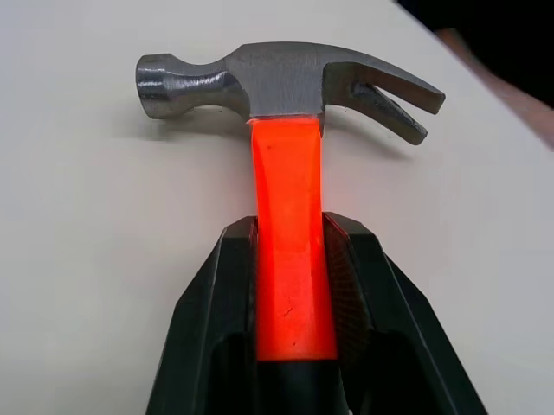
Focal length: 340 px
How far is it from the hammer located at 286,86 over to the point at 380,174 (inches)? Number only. 1.9
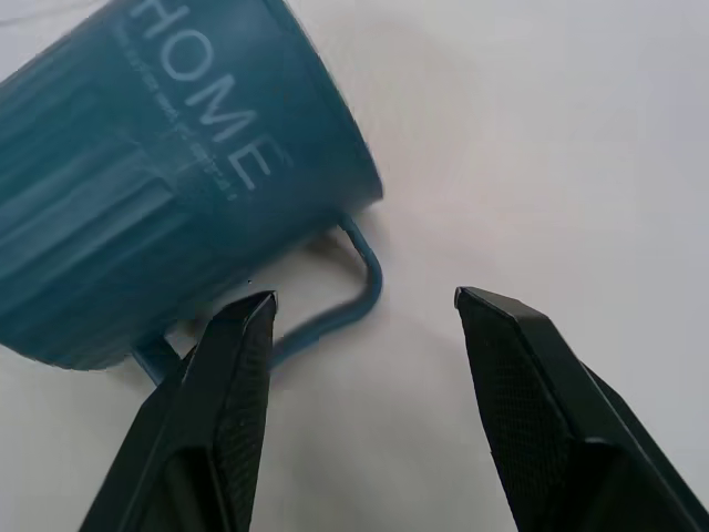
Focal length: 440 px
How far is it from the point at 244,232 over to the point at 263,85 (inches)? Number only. 1.2
